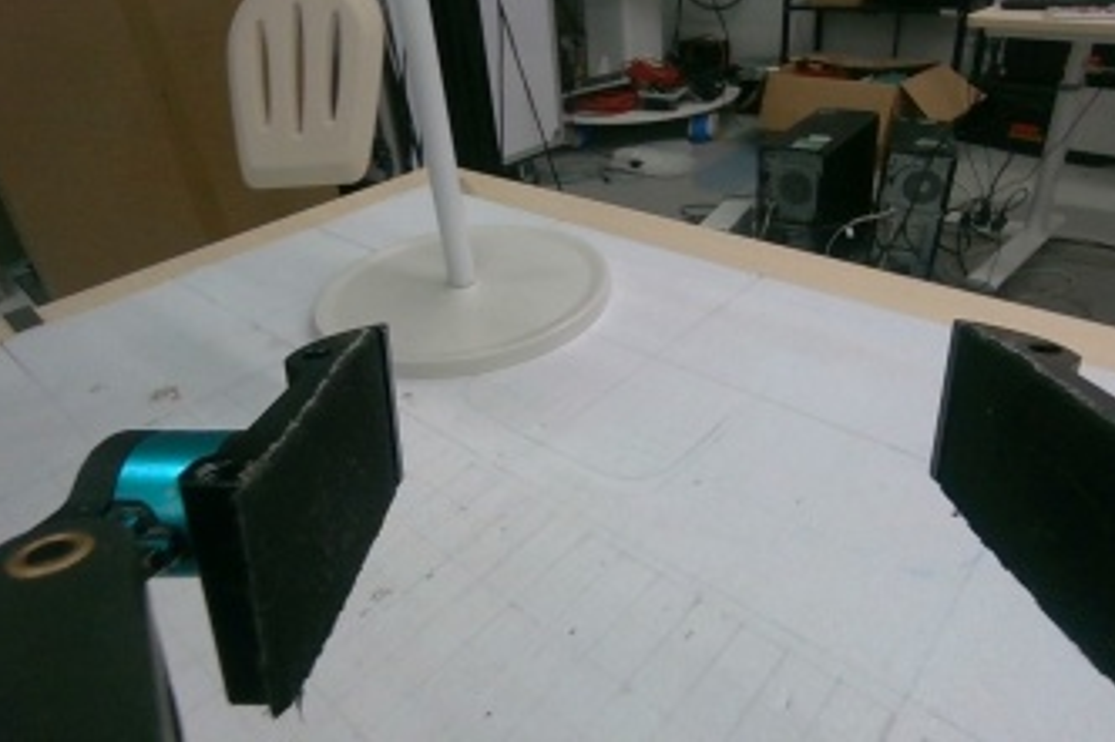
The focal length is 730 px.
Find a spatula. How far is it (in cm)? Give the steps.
Position in the image: (307, 28)
Edge pixels: (230, 62), (381, 62)
Apparent size = 381 - 230 = 151 px
Real size: about 6.6 cm
Distance = focal length * real size / apparent size = 730 * 6.6 / 151 = 31.9 cm
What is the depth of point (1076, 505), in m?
0.075
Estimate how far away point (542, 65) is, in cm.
260.4
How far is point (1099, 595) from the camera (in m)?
0.072
